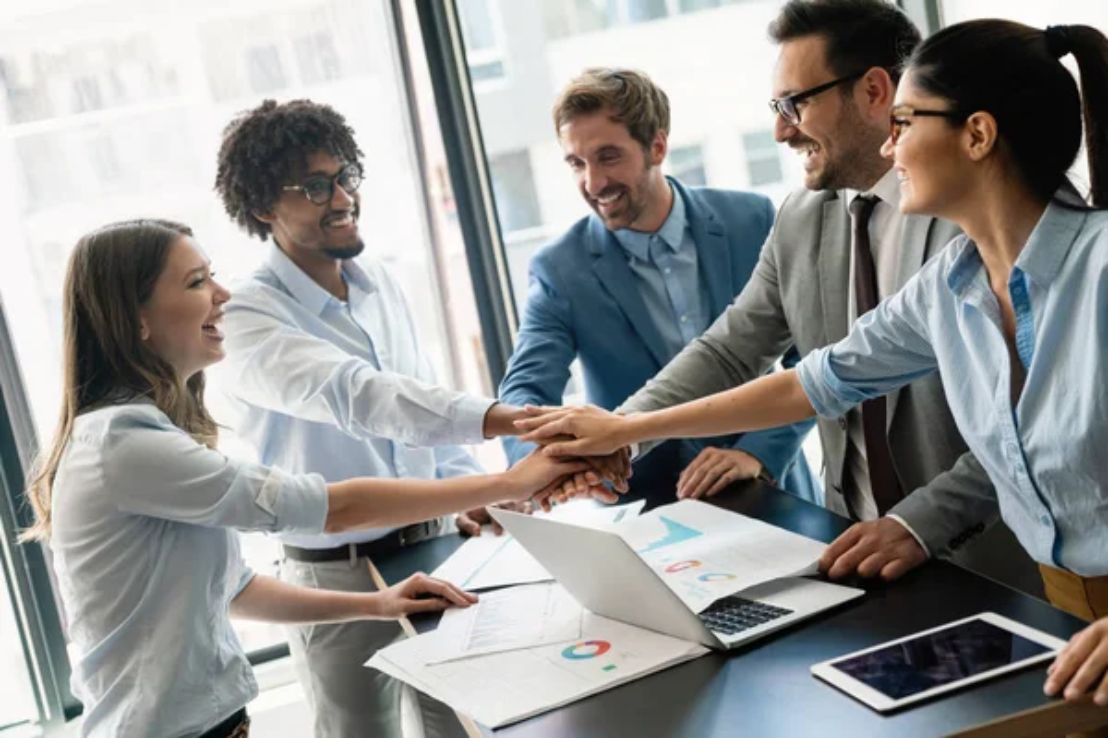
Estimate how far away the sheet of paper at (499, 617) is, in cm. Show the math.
Opposite edges: (430, 632), (583, 607)
Real span ≈ 23.6 cm
Apparent span = sqrt((583 - 430)^2 + (632 - 607)^2) = 155 px
Focal length ≈ 1210 px
Depth = focal length * real span / apparent span = 1210 * 23.6 / 155 = 184.2 cm
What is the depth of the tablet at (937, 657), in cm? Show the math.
Opposite edges: (811, 673), (1064, 641)
Real span ≈ 29.6 cm
Apparent span = sqrt((1064 - 811)^2 + (673 - 641)^2) = 255 px
Depth = focal length * real span / apparent span = 1210 * 29.6 / 255 = 140.5 cm
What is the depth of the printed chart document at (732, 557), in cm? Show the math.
Opposite edges: (615, 531), (825, 547)
Real span ≈ 33.6 cm
Apparent span = sqrt((825 - 615)^2 + (547 - 531)^2) = 211 px
Depth = focal length * real span / apparent span = 1210 * 33.6 / 211 = 192.7 cm
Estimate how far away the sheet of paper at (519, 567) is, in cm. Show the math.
Opposite edges: (440, 578), (643, 501)
Real span ≈ 39.9 cm
Apparent span = sqrt((643 - 440)^2 + (578 - 501)^2) = 217 px
Depth = focal length * real span / apparent span = 1210 * 39.9 / 217 = 222.5 cm
